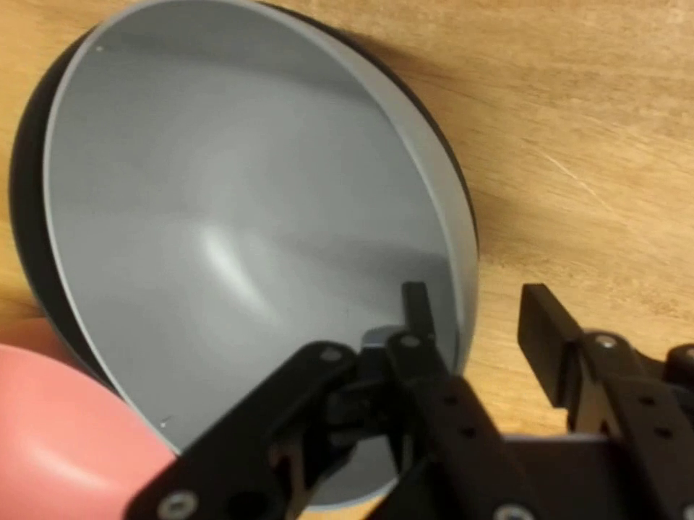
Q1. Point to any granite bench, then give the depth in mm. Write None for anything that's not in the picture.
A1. None

Q2. I'd like the distance from the camera to the gray bowl located at 223,165. Tell me briefly. Write None for anything that's not in the picture.
A2. Roughly 230 mm from the viewpoint.

